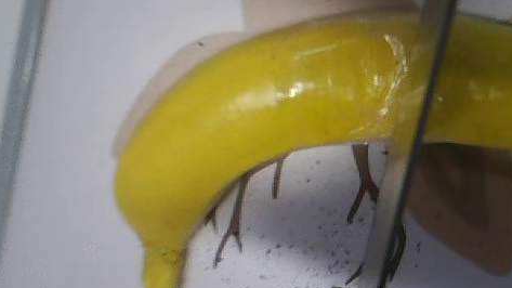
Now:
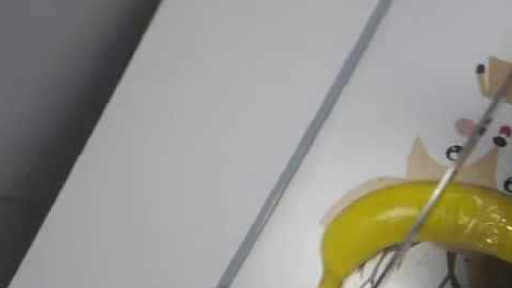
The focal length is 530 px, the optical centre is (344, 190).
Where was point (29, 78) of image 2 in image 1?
out of view
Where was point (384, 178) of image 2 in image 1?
[203, 38]
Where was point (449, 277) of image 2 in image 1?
[365, 189]
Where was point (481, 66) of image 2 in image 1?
out of view
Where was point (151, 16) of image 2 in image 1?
out of view
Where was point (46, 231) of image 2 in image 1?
out of view
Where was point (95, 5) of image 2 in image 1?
out of view
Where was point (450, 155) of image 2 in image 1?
out of view
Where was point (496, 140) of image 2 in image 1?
out of view
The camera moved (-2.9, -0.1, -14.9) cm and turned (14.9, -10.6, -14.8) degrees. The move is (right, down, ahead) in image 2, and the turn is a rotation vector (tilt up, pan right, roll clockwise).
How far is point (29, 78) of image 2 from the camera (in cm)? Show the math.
In image 1: out of view, so can't triangulate
Depth by eye ≈ 36.3 cm
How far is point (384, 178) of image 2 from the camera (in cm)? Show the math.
In image 1: (203, 38)
Lens distortion: small
Corrected for the turn = (203, 38) rotated by (-14.9, 10.6, 14.8) degrees = (331, 164)
Parallax in x = 331 − 384 = -53 px
Pixels from centre = 331 − 344 = -13 px
Depth = (focal length × move right − pixels from centre × move ahead) ÷ parallax = (530 × (-2.9) − (-13) × (-14.9)) ÷ (-53) = (-1537 − 193.7) ÷ (-53) = -1730.7 ÷ (-53) = 32.7 cm
